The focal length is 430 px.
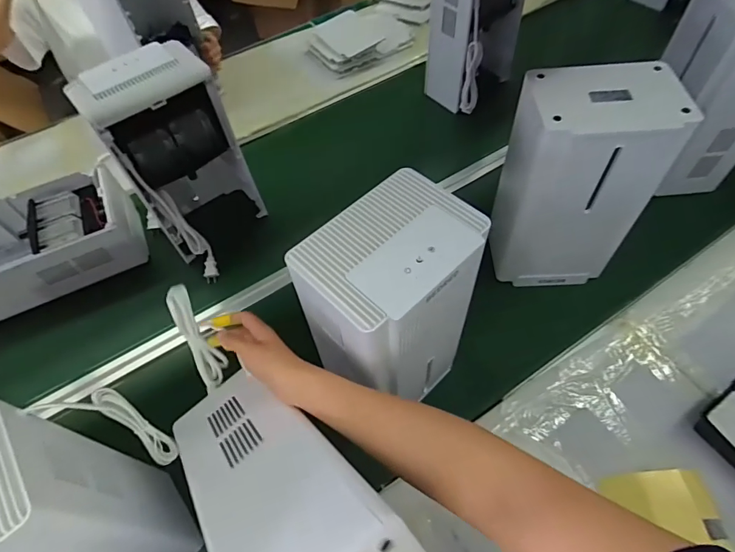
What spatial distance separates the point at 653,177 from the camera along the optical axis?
62.2 cm

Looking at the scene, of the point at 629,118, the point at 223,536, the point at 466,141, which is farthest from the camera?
the point at 466,141

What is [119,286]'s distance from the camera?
0.912m

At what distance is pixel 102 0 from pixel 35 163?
50.5 centimetres

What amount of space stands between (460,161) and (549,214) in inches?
21.23

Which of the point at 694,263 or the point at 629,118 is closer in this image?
the point at 629,118

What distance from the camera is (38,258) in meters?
0.791

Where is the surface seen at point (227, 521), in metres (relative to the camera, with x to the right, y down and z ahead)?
(-0.124, 0.217, 0.385)

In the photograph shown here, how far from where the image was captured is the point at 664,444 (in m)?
0.702

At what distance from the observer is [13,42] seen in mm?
1076

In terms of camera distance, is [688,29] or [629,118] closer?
[629,118]

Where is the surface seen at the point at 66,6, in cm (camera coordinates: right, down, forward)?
(-79.2, -70.7, 114.3)

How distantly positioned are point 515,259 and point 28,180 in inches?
47.68

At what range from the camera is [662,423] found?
70.0 cm

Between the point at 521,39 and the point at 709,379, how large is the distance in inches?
49.55

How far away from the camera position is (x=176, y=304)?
55.4 cm

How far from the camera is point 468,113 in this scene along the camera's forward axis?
1089mm

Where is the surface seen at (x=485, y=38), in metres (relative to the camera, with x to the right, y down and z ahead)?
(0.286, -0.575, 1.054)

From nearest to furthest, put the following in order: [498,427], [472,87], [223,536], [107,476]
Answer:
[223,536] < [107,476] < [498,427] < [472,87]

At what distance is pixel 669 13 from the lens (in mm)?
1286

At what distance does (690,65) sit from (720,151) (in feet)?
0.597

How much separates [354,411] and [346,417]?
11mm

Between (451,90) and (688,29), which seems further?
(451,90)
